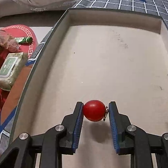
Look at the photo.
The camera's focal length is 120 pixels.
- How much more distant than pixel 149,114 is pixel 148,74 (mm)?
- About 28 mm.
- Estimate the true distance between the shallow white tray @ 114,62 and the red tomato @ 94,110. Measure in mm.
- approx 97 mm
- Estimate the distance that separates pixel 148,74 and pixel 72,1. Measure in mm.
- That's roughly 1076 mm.
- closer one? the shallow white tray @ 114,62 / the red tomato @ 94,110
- The red tomato is closest.
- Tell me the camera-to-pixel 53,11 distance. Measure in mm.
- Approximately 1319 mm.
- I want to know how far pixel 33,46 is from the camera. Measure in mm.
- Depth: 520 mm.
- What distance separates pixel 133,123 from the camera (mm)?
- Looks like 131 mm.
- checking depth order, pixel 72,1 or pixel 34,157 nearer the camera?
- Pixel 34,157.
